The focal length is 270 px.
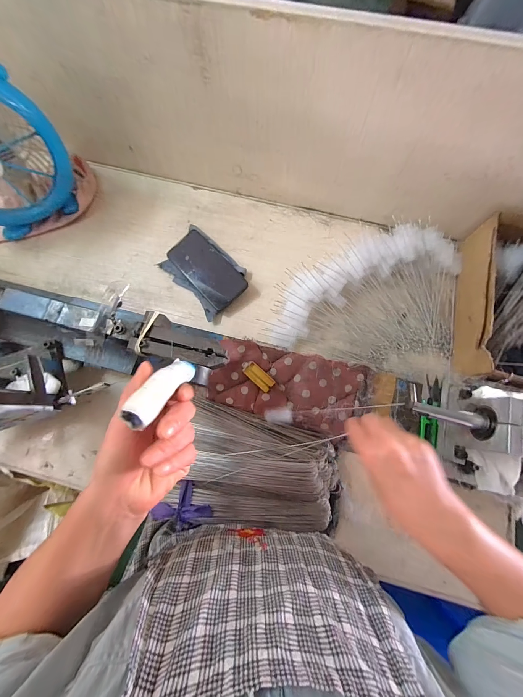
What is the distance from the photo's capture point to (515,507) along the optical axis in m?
0.403

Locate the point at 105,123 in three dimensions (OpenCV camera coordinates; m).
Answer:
(-0.284, -0.411, 0.487)

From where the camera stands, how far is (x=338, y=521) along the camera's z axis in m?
0.411

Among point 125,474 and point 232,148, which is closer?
point 125,474

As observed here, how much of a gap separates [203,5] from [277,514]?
662 mm

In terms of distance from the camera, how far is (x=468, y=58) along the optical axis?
0.998 ft

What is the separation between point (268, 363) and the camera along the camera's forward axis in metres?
0.419

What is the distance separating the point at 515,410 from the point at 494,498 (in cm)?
23.5

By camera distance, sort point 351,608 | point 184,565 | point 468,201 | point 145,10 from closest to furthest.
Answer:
point 351,608, point 184,565, point 145,10, point 468,201

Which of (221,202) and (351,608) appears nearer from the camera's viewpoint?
(351,608)

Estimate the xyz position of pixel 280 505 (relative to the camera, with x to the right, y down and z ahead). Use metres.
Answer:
(0.029, 0.236, 0.399)

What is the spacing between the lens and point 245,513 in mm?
405

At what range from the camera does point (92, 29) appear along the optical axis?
35.8cm

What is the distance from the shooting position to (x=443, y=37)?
0.963 feet

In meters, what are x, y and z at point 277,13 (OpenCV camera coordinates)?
(0.018, -0.385, 0.306)

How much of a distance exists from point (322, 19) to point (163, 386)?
441 millimetres

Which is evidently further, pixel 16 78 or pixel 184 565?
pixel 16 78

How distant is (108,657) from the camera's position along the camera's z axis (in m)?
0.184

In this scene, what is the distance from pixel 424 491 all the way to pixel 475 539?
2.07 inches

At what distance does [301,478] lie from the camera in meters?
0.392

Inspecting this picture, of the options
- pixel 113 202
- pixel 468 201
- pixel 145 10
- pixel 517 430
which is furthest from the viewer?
pixel 113 202

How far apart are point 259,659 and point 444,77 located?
0.593 metres

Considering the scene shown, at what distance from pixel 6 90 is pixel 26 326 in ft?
1.123
